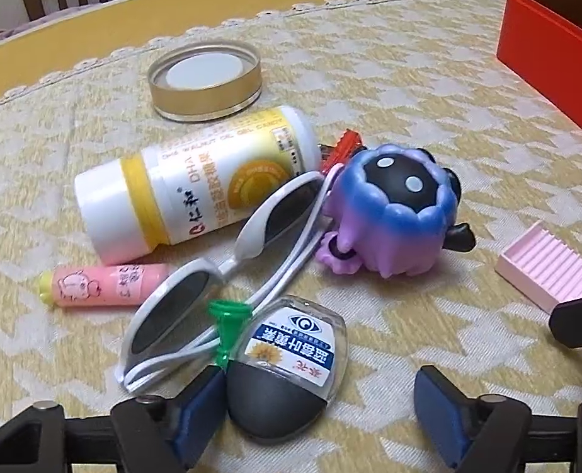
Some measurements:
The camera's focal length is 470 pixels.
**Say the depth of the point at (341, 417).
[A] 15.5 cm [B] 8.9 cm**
A

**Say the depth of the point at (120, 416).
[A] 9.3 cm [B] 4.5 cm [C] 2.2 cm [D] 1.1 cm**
A

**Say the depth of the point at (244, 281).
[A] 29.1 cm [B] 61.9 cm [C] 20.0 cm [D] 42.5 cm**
C

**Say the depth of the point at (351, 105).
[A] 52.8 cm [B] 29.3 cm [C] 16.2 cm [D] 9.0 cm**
B

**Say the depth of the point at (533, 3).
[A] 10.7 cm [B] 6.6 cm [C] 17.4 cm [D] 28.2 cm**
D

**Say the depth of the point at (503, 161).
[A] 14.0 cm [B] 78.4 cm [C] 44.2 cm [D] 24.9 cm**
D

